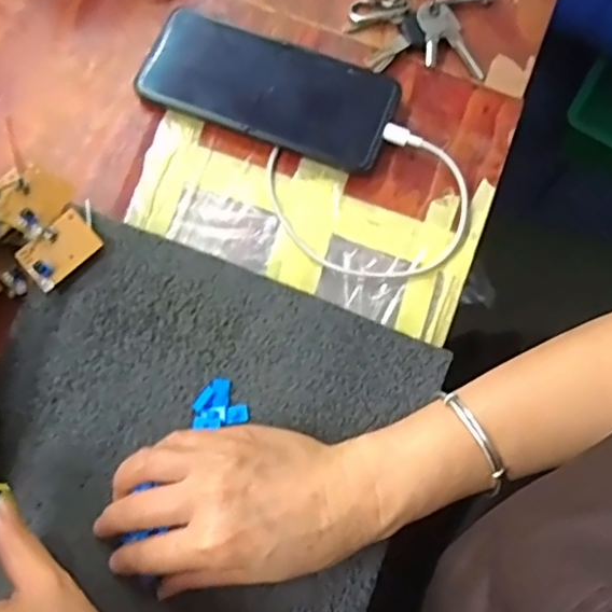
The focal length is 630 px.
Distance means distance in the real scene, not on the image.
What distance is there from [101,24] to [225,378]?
288 mm

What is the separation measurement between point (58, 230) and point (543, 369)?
29.4cm

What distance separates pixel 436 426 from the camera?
334 mm

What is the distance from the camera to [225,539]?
0.976 ft

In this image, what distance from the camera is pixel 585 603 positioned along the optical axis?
17.3 centimetres

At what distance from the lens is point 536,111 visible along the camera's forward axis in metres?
1.000

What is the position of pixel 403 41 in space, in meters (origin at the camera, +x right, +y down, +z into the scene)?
(0.071, -0.193, 0.464)

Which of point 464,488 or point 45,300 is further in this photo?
point 45,300

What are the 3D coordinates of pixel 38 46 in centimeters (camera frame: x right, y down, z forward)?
(-19.4, -18.8, 47.1)

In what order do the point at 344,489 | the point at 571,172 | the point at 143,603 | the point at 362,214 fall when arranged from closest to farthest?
1. the point at 344,489
2. the point at 143,603
3. the point at 362,214
4. the point at 571,172

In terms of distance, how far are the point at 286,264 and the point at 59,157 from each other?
17.6 centimetres

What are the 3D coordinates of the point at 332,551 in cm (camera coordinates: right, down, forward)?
(1.3, 12.3, 31.3)

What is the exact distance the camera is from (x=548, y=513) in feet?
0.761

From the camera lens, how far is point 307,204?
428 millimetres

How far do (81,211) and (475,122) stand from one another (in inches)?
10.85

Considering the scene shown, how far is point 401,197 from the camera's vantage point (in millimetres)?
430

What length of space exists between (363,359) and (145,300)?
138mm

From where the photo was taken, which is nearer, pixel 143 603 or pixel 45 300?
pixel 143 603

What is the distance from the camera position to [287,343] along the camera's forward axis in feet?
1.235

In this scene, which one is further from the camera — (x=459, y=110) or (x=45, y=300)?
(x=459, y=110)

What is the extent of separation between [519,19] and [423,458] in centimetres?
35.3

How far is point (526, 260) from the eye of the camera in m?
1.218

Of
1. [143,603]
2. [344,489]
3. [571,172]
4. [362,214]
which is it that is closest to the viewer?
[344,489]
